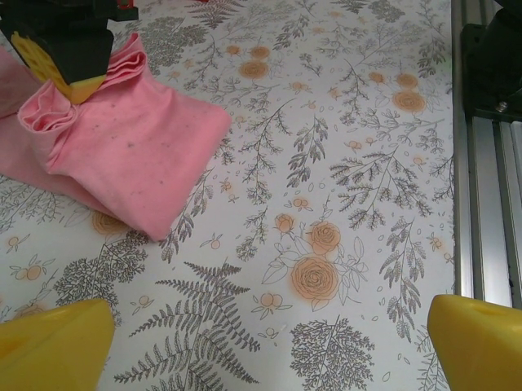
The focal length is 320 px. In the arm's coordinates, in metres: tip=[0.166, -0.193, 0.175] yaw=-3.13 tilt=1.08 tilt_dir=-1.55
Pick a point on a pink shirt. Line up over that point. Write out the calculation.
Pink shirt: at (134, 159)
Going straight down, the gripper lands at: (274, 376)
Gap right in the picture ≈ -0.120 m
Gap up in the picture ≈ 0.165 m
Picture right, in the arm's axes = (cos(yaw), sin(yaw)) = (cos(-3.13), sin(-3.13)) = (-1.000, -0.012)
Picture up, in the arm's axes = (-sin(yaw), cos(yaw)) = (0.012, -1.000)
Move = gap right × picture right + gap up × picture up = -0.120 × (-1.000, -0.012) + 0.165 × (0.012, -1.000) = (0.122, -0.164) m
Target = tip + move = (0.166, -0.193) + (0.122, -0.164) = (0.288, -0.357) m
Distance to move = √(0.122² + (-0.164)²) = 0.204 m
Lined up to begin with (within 0.02 m)? 0.204 ≥ 0.02, so no
